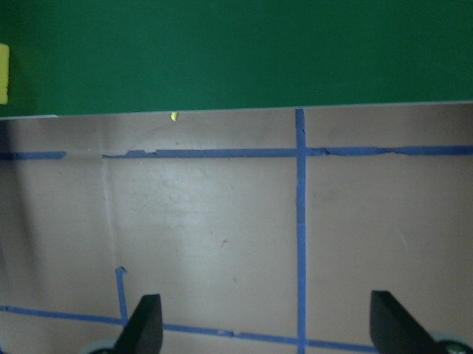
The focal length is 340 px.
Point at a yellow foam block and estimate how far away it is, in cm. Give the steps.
Position in the image: (4, 48)
Opposite edges: (4, 44), (4, 104)
Size in pixels = 104 − 44 = 60 px
Actual size ≈ 6.1 cm
Distance = focal length × actual size ÷ size in pixels = 340 × 6.1 ÷ 60 = 34.6 cm
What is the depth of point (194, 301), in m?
0.45
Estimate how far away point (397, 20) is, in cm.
26.3
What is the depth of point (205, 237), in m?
0.43
